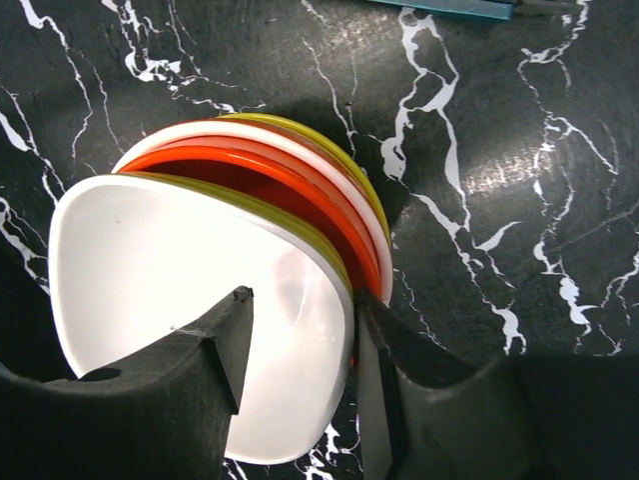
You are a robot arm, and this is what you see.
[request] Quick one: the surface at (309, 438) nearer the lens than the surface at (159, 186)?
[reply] No
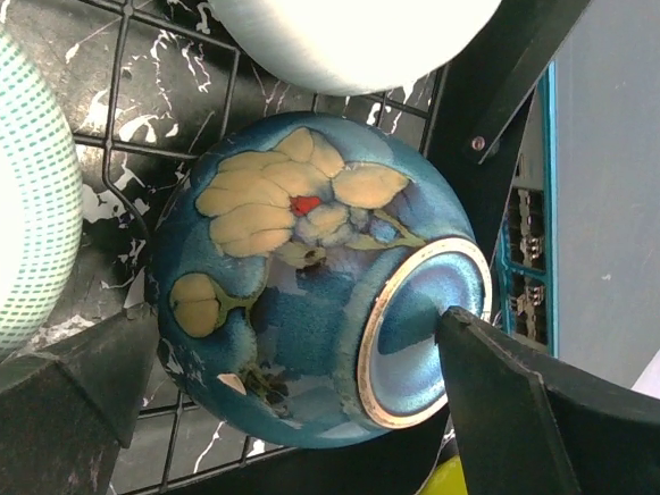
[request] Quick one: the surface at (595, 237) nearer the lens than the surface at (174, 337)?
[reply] No
